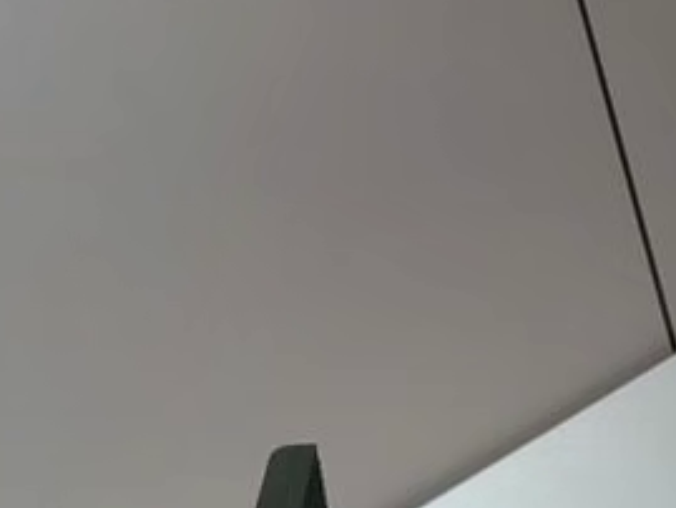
Work out how far the spot at (28,104) is from the camera's viewpoint. [centimetres] Format: JSON
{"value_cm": 44.7}

What's the camera's distance to the spot at (111,453)? [centimetres] Format: JSON
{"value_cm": 50.1}

Distance of the spot at (111,453) relative to the spot at (589,451)? [centimetres] Format: JSON
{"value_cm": 24.7}

What's the range from the camera to the spot at (275,318)? [centimetres] Format: JSON
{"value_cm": 51.1}

Estimate the true distance between the spot at (350,479) and the spot at (182,501). [centimetres] Format: JSON
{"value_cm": 8.7}

At what distance from the camera does the spot at (350,479) appear? [centimetres] Format: JSON
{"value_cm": 54.9}

